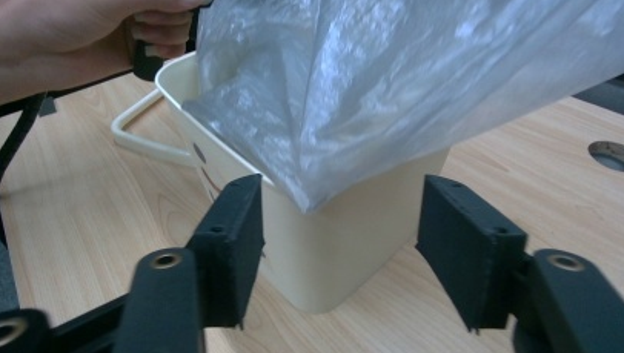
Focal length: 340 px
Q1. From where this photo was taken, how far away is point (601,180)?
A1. Maybe 32.2 centimetres.

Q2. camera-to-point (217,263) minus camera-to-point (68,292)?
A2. Just about -19.0 centimetres.

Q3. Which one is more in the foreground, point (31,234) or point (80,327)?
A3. Point (80,327), I think.

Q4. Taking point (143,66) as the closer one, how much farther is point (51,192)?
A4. 6.5 centimetres behind.

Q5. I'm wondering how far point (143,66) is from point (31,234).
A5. It comes to 18.8 centimetres.

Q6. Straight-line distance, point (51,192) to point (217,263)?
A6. They're about 36.4 centimetres apart.

